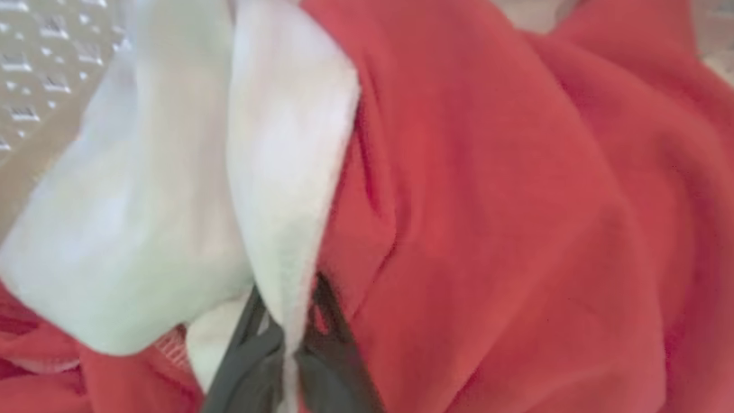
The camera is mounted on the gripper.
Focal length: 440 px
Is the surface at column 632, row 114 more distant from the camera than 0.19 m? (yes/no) No
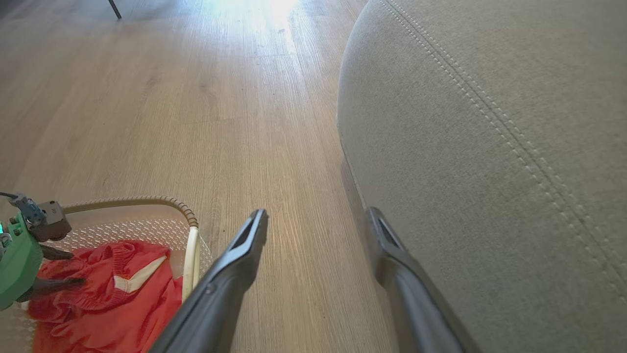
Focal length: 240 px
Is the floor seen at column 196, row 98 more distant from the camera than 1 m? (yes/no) No
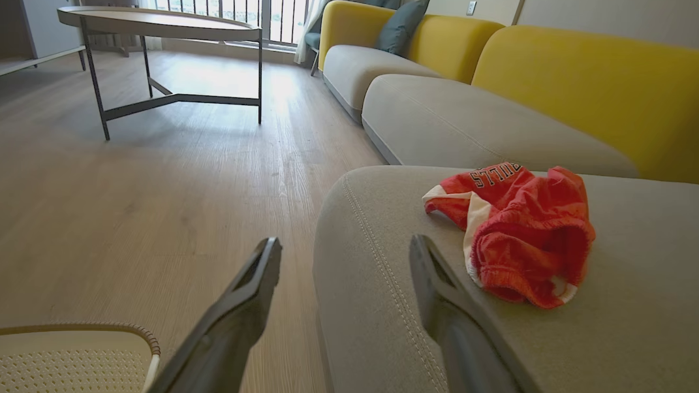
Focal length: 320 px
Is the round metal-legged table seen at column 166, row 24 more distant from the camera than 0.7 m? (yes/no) Yes
